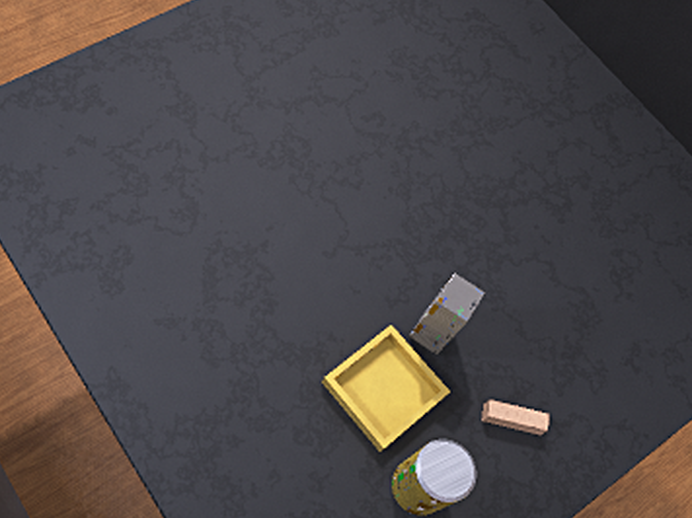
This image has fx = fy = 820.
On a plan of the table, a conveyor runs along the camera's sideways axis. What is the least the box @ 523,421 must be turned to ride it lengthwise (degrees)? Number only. 10
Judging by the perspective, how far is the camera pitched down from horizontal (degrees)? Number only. 64
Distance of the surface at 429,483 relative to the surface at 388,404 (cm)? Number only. 16.5
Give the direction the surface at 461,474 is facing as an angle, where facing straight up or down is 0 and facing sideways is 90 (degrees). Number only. 0
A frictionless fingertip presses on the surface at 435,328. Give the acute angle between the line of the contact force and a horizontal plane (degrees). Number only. 0
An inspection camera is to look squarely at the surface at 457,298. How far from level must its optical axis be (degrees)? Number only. 89
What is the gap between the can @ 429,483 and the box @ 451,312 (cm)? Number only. 13.6
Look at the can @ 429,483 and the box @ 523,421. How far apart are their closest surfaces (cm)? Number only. 8.6
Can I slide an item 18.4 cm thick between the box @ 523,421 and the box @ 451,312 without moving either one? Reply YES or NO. NO.
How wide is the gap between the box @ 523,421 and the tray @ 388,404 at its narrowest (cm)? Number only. 5.0
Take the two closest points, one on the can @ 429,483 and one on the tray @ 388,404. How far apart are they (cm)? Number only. 2.6
